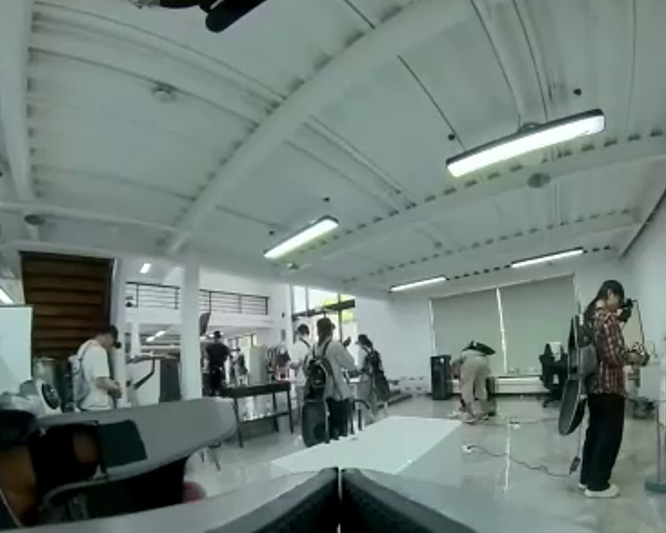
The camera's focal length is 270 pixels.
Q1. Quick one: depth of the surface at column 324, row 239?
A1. 407 cm

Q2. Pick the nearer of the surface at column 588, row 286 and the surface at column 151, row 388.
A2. The surface at column 151, row 388

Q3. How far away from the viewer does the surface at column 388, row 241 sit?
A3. 423 cm

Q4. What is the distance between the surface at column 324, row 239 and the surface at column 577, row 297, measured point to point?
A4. 455 cm

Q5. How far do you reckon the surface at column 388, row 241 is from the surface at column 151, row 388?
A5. 408 cm

